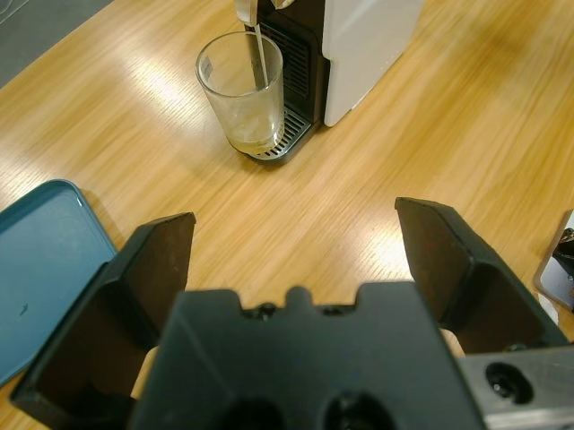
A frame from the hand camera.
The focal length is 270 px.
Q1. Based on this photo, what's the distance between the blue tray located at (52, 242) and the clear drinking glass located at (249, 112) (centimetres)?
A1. about 26.2 cm

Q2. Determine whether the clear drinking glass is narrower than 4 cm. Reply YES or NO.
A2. NO

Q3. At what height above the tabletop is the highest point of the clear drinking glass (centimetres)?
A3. about 10.6 cm

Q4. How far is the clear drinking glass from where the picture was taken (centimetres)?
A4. about 23.5 cm

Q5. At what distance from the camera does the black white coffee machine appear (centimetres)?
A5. about 21.8 cm

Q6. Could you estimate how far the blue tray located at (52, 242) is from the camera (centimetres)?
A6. about 29.1 cm

